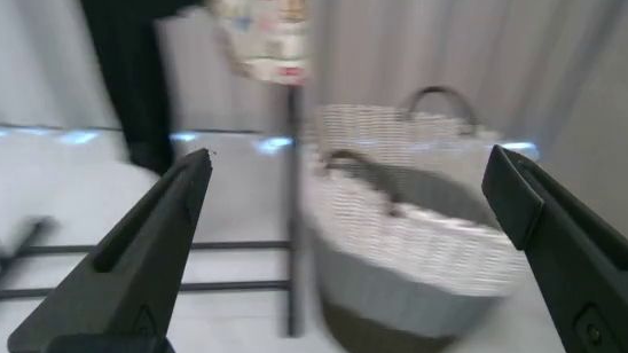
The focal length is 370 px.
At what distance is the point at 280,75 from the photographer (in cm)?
58.0

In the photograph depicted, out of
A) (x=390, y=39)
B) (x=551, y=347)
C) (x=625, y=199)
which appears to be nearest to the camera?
(x=551, y=347)

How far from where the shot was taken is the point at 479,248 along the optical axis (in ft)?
1.730

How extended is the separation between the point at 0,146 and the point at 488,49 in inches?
75.09

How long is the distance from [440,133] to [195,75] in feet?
3.412

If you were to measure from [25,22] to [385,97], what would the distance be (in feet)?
4.302

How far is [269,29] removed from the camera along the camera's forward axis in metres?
0.554

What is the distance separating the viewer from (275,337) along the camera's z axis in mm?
853

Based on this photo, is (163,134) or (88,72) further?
(88,72)

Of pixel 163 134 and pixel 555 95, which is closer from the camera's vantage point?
pixel 163 134

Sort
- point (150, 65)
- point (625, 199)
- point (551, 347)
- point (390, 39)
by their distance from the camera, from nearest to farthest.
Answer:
point (150, 65), point (551, 347), point (625, 199), point (390, 39)

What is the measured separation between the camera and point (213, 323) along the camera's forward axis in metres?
0.875

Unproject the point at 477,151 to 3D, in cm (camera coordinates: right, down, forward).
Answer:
(34.0, -5.2, 76.0)

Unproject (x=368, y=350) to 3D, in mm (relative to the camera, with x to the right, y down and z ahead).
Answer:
(115, 363, 778)

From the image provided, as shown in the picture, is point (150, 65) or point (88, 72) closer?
point (150, 65)

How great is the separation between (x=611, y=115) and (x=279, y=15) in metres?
1.186

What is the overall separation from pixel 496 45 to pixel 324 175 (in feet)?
3.729

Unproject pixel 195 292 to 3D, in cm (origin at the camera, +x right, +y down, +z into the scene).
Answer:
(-29.6, 29.1, 93.7)

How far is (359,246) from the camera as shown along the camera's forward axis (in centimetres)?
63.3

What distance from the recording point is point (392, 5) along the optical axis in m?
1.282

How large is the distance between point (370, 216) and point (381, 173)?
0.330 m

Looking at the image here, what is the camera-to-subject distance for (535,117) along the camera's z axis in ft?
5.115

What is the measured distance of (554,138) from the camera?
1.379 meters
